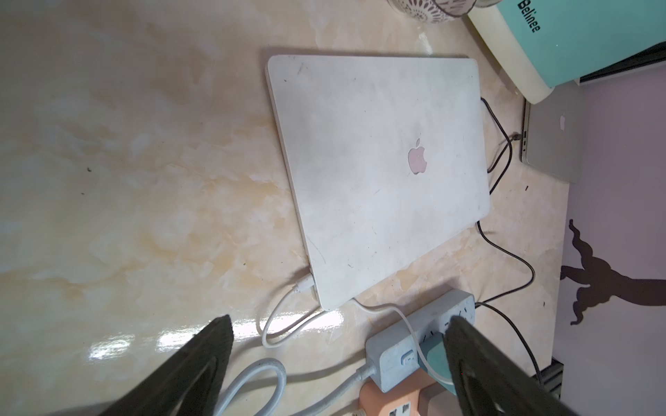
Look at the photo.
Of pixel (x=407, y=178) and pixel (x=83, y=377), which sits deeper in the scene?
Pixel (x=407, y=178), I'd say.
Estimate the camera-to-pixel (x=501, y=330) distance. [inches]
That's 16.7 inches.
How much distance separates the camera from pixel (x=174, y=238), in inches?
I'd estimate 6.3 inches.
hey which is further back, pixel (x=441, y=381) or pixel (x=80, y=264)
Looks like pixel (x=441, y=381).
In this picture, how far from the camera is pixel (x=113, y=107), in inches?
Depth: 5.5 inches.
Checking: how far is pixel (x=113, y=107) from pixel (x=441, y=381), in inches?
Best guess: 13.2 inches.
